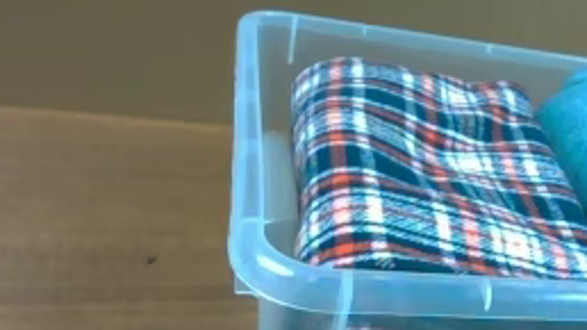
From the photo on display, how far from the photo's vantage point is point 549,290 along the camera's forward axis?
0.706ft

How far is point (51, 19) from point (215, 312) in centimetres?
28.8

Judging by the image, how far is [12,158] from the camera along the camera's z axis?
0.54 m

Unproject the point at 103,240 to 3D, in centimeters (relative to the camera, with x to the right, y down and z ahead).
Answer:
(-10.8, 4.5, 46.0)

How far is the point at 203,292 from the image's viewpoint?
42.4cm

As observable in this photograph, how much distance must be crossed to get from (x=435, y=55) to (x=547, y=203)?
6.34 inches

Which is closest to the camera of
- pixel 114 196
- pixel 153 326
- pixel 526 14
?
pixel 153 326

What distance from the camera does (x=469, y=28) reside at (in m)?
0.60

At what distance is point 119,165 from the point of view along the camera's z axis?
21.59 inches

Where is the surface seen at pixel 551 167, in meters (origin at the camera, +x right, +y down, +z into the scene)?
(0.129, 0.001, 0.357)

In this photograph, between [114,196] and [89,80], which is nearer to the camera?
[114,196]

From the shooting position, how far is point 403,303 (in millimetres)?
209

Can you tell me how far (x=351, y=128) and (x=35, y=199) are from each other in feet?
0.82

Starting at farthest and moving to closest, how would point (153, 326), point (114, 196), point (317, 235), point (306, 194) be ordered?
point (114, 196) → point (153, 326) → point (306, 194) → point (317, 235)

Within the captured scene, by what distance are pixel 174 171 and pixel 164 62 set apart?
104 millimetres

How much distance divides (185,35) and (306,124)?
275 millimetres

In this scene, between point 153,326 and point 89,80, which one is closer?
point 153,326

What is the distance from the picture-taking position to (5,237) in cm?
45.3

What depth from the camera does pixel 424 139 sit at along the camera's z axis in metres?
0.35

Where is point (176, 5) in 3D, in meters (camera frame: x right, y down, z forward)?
(-0.083, -0.117, 0.586)

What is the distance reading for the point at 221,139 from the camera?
0.60 m

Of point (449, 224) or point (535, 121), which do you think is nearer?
point (449, 224)

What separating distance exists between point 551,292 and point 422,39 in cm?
26.8
